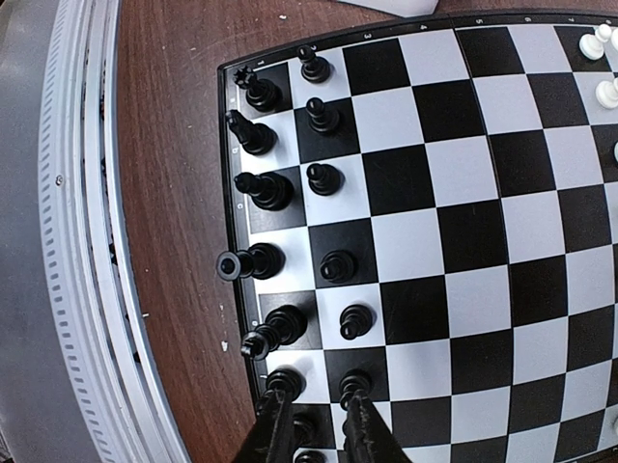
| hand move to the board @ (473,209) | right 73 mm, up 39 mm, forward 71 mm |
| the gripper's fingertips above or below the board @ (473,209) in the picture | below |
